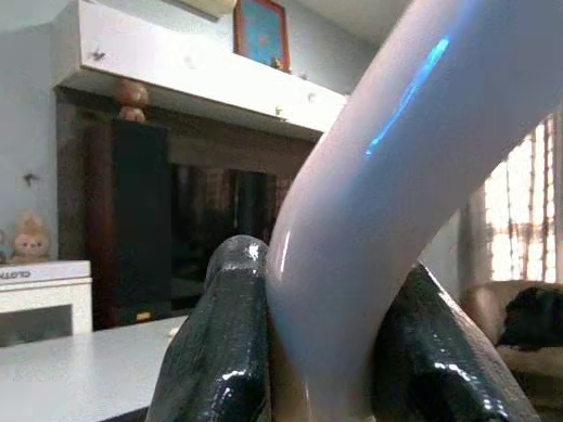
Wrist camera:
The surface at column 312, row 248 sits 6.3 cm from the camera.
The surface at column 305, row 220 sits 6.4 cm from the camera.
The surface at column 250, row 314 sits 6.6 cm from the camera.
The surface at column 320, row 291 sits 6.3 cm from the camera.
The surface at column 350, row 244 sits 6.0 cm from the camera.
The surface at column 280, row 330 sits 6.9 cm from the camera.
